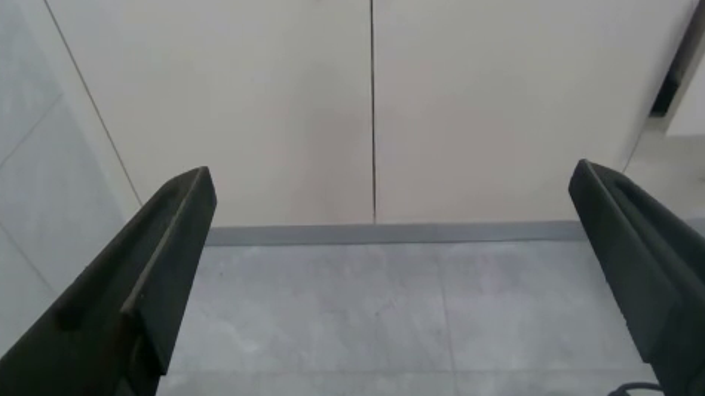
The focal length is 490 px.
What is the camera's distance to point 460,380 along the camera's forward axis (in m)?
0.803

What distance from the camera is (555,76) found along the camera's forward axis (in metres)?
0.669

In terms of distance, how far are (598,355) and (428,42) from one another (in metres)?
0.609

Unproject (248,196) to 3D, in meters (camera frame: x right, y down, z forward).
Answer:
(-0.182, -0.003, 0.847)

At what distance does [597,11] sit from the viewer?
60.2 cm

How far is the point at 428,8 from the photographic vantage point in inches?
23.77

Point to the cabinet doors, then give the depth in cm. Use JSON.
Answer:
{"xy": [382, 63], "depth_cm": 66.0}

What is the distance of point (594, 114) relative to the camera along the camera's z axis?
2.343 feet

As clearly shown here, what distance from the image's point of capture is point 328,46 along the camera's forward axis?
643 mm

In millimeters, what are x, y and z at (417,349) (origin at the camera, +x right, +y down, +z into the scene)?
(115, 267, 848)

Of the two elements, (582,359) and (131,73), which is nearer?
(131,73)

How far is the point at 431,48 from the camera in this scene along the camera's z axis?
2.110ft

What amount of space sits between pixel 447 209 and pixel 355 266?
9.19 inches

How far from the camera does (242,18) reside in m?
0.617

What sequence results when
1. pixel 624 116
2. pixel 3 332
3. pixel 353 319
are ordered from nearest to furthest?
pixel 3 332
pixel 624 116
pixel 353 319

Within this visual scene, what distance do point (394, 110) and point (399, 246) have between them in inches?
14.82

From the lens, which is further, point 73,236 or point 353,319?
point 353,319

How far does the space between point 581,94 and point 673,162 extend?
236mm
